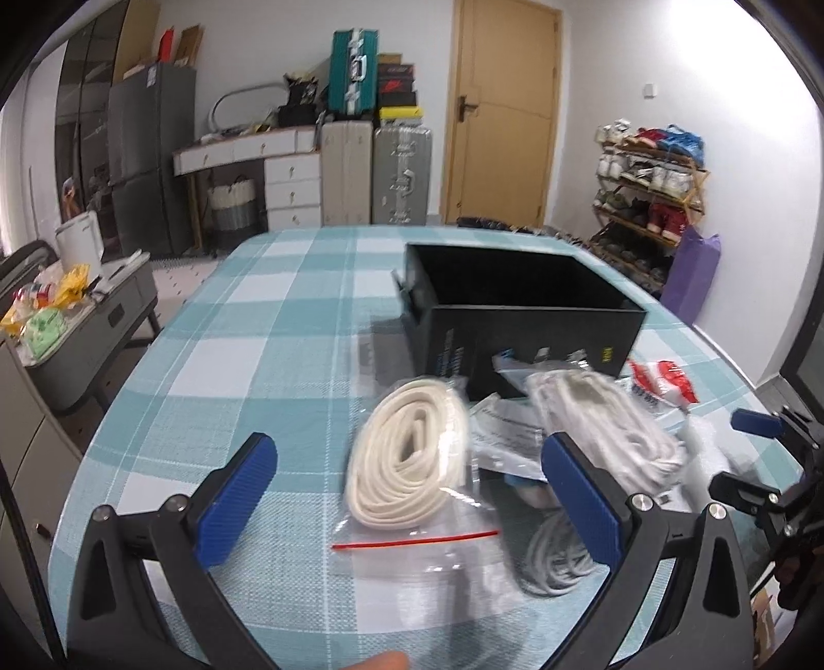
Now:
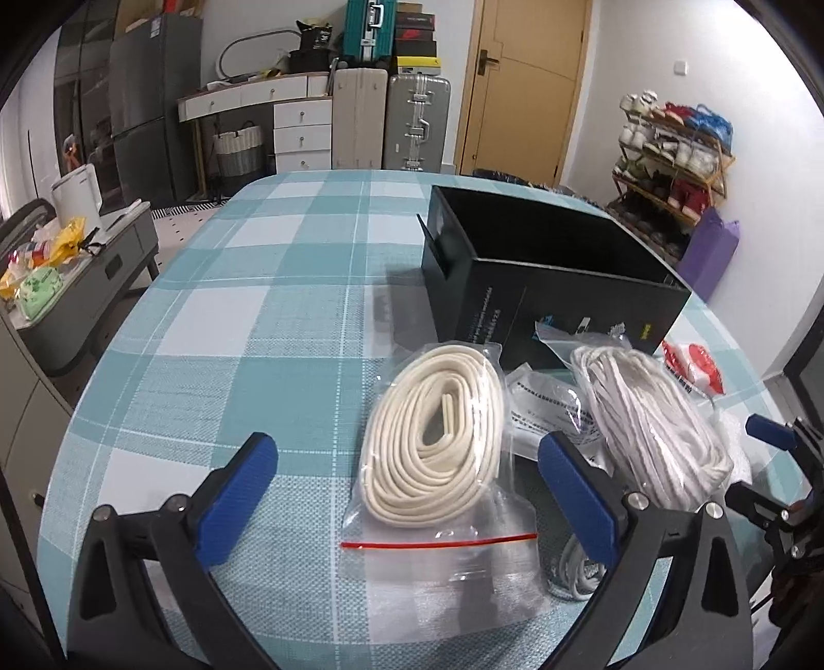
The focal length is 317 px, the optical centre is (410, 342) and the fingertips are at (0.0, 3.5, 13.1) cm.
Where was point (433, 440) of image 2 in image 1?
[406, 457]
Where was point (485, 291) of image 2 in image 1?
[445, 333]
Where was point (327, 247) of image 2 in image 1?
[318, 301]
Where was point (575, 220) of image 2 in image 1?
[534, 262]
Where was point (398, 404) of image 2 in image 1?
[378, 430]
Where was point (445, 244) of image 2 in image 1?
[417, 294]
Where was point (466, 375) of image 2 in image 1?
[434, 404]
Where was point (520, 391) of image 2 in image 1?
[486, 417]
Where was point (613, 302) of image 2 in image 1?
[571, 332]
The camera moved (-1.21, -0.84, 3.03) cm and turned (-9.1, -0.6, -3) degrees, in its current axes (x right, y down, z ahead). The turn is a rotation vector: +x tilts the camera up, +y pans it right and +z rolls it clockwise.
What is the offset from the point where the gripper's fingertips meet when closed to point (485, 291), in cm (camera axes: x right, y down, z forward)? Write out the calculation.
Match in image 1: (445, 333)
Lens distortion: small
With the camera's turn undone = (445, 333) rotated by (9.1, 0.6, 3) degrees = (451, 284)
Disparity in x = 451 − 485 = -34 px
Pixels from centre = 451 − 410 = 41 px
Depth = (focal length × move right − pixels from centre × move ahead) / disparity = (317 × (-1.21) − 41 × 3.03) / (-34) = (-383.57 − 124.23) / (-34) = -507.8 / (-34) = 14.9 cm
Right of the camera = (x − centre x) × depth / focal length = (485 − 410) × 14.9 / 317 = 3.5 cm
Down from the camera = (y − centre y) × depth / focal length = (291 − 342) × 14.9 / 317 = -2.4 cm
Offset = (right, down, depth) − fingertips = (3.5, -2.4, 14.9) − (0.0, 3.5, 13.1) = (3.5, -5.9, 1.8) cm
Is that point where the fingertips would close? no
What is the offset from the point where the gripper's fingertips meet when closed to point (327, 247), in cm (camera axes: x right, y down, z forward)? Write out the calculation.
Match in image 1: (318, 301)
Lens distortion: small
With the camera's turn undone = (318, 301) rotated by (9.1, 0.6, 3) degrees = (322, 244)
Disparity in x = 322 − 327 = -5 px, too small to triangulate
Estimated depth ≈ 28.0 cm
Right of the camera ≈ -7.7 cm
Down from the camera ≈ -9.0 cm
Offset = (right, down, depth) − fingertips = (-7.7, -9.0, 28.0) − (0.0, 3.5, 13.1) = (-7.7, -12.5, 14.9) cm
Is that point where the fingertips would close? no
